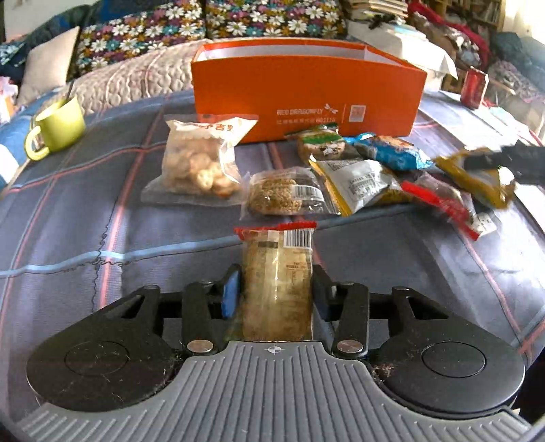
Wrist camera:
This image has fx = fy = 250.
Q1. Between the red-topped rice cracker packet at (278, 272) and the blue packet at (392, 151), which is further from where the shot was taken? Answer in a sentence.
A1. Between the blue packet at (392, 151) and the red-topped rice cracker packet at (278, 272), the greater distance from the camera belongs to the blue packet.

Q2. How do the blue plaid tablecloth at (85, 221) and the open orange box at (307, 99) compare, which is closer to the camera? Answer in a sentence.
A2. In the comparison between the blue plaid tablecloth at (85, 221) and the open orange box at (307, 99), the closer to the camera is the blue plaid tablecloth.

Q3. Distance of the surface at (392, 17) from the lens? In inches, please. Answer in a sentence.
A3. The z-distance from the camera to the surface at (392, 17) is 35.3 inches.

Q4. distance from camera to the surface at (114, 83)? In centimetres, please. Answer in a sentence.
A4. From where the picture was taken, the surface at (114, 83) is about 64.0 centimetres away.

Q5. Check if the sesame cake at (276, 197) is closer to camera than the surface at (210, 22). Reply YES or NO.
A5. YES

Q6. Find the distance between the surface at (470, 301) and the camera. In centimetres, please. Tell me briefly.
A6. The depth of the surface at (470, 301) is 14.9 centimetres.

